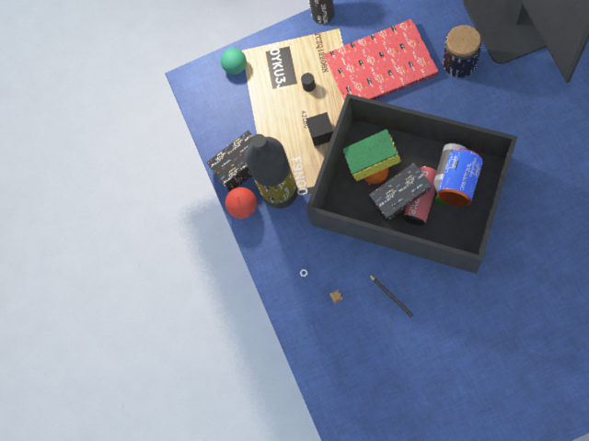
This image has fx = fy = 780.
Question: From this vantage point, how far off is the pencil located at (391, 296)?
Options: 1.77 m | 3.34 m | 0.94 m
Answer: 1.77 m

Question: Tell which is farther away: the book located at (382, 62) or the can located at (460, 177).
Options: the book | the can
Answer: the book

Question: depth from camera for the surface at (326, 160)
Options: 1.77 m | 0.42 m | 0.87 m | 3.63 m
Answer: 1.77 m

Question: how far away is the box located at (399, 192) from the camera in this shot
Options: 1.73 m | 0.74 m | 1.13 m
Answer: 1.73 m

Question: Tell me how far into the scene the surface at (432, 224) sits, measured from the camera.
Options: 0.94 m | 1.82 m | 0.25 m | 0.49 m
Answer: 1.82 m

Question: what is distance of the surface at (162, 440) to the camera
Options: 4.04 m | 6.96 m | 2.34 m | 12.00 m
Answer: 2.34 m

